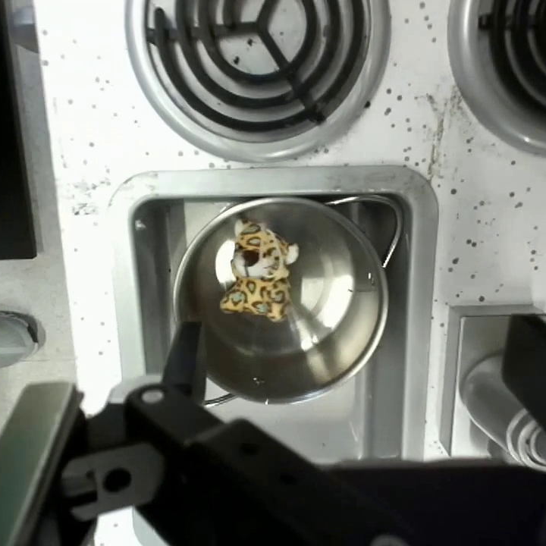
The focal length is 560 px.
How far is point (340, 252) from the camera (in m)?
0.312
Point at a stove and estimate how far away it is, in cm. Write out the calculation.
Position in the image: (259, 70)
Opposite edges: (138, 80), (379, 80)
Size in pixels = 379 - 138 = 241 px
Actual size: about 12.0 cm
Depth = focal length * actual size / size in pixels = 560 * 12.0 / 241 = 27.9 cm
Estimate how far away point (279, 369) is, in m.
0.321
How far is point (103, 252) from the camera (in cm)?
31.1
